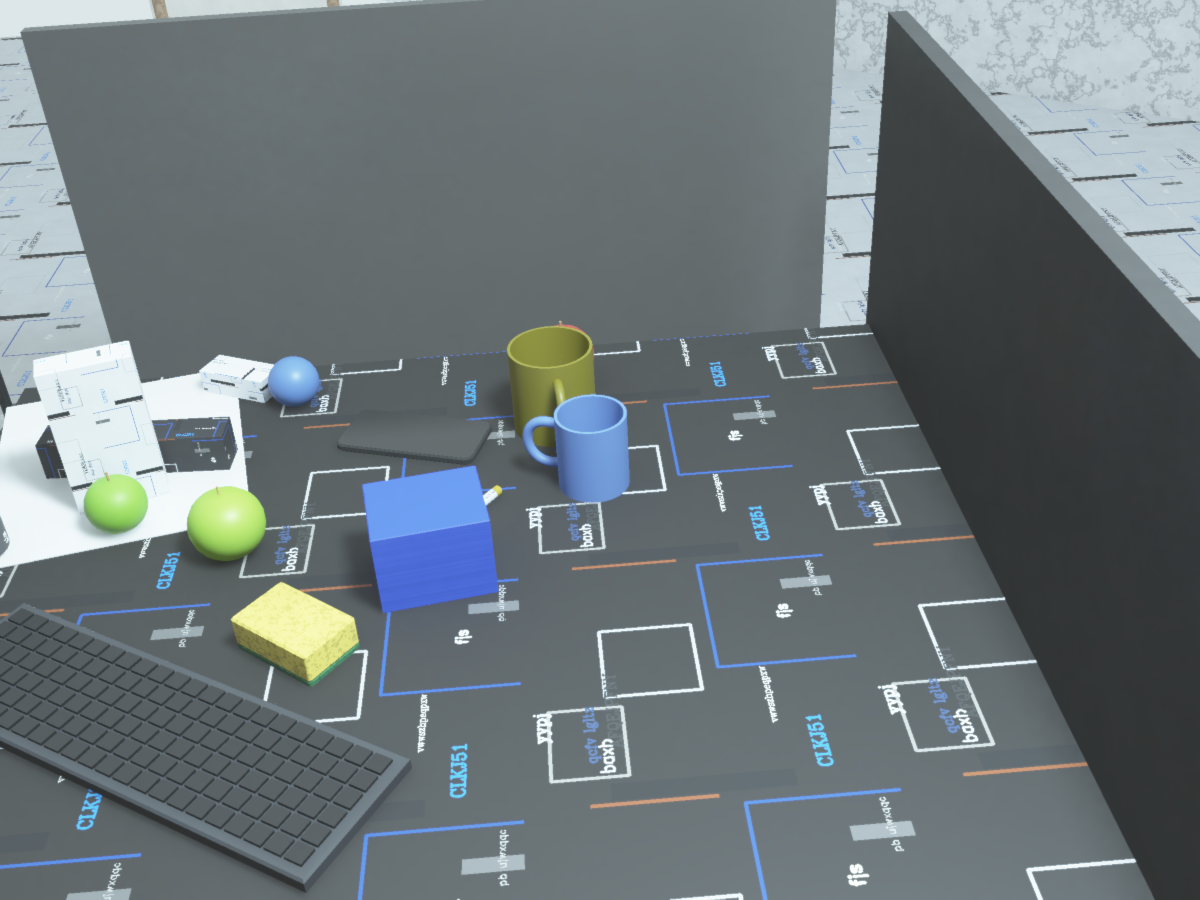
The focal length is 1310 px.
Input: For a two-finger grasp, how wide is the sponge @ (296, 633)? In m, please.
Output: I'd say 0.07 m.
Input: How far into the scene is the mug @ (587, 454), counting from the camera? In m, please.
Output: Estimated at 1.27 m.
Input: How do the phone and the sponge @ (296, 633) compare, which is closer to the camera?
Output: The sponge, I think.
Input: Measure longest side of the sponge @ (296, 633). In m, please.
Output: 0.10 m or so.
